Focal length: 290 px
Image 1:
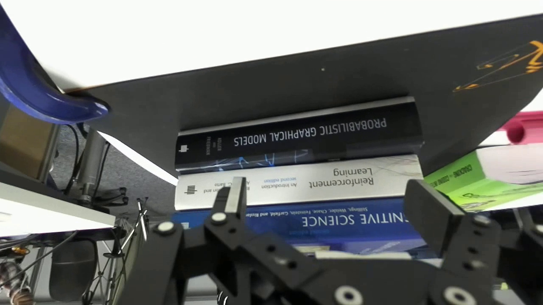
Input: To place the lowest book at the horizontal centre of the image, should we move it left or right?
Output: Left.
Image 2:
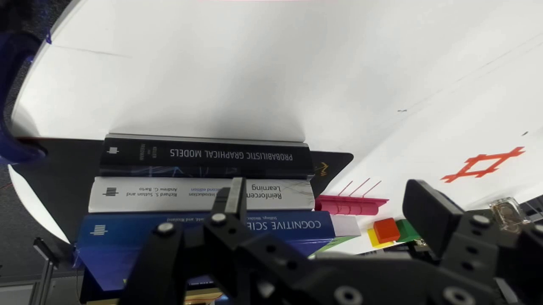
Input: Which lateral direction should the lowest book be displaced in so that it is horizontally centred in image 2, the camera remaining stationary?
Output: Right.
